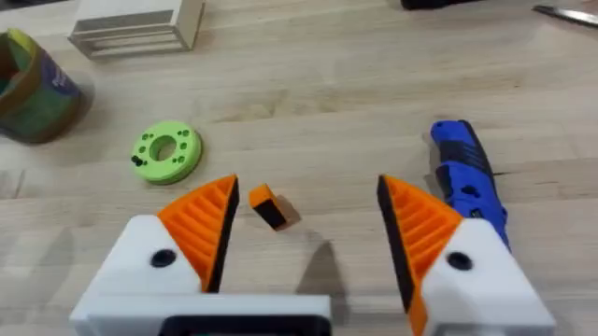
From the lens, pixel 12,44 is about 44.9 centimetres away.
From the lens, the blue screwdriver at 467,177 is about 34.5 centimetres away.
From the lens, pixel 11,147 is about 51.2 centimetres away.
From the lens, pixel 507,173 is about 37.6 centimetres away.
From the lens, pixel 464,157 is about 35.5 centimetres away.
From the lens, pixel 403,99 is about 43.7 centimetres away.
